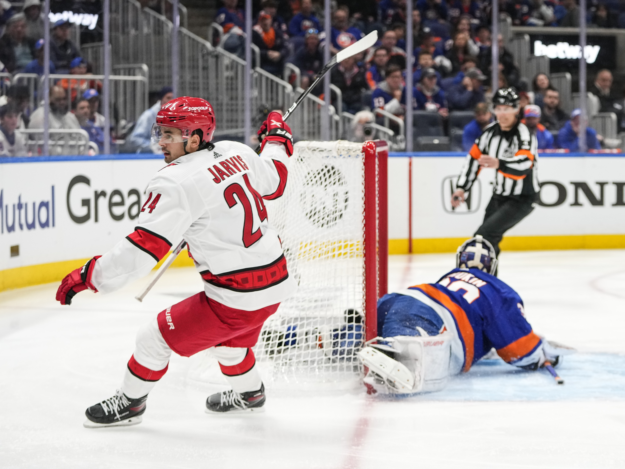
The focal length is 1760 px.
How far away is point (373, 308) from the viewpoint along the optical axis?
6.99 m

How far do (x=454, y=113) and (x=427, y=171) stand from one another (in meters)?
0.69

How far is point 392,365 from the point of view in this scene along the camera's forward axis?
246 inches

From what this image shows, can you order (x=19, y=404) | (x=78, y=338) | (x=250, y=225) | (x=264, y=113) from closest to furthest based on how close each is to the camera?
(x=250, y=225) < (x=19, y=404) < (x=78, y=338) < (x=264, y=113)

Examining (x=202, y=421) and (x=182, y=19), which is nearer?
(x=202, y=421)

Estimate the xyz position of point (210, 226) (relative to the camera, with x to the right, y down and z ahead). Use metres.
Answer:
(-0.31, -0.02, 5.36)

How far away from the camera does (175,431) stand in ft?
19.3

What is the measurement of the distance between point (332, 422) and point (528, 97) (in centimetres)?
1041

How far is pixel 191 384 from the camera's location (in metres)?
7.10

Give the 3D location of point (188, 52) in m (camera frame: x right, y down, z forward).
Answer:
(-1.02, -1.51, 14.59)

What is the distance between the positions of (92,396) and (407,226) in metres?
9.08

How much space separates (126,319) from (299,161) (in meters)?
2.44

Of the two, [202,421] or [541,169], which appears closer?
[202,421]

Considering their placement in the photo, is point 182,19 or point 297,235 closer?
point 297,235

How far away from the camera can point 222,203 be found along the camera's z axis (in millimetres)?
5334

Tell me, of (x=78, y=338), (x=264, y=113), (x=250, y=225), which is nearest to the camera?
(x=250, y=225)

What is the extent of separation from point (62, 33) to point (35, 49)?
428 mm

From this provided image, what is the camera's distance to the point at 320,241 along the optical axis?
24.4 feet

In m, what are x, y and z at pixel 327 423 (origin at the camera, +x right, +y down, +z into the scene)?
(0.05, 0.65, 6.05)

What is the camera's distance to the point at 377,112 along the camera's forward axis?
15536mm

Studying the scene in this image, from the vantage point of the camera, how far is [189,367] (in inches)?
302

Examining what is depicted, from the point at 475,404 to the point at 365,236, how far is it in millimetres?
966

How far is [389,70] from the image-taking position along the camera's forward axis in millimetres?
15722
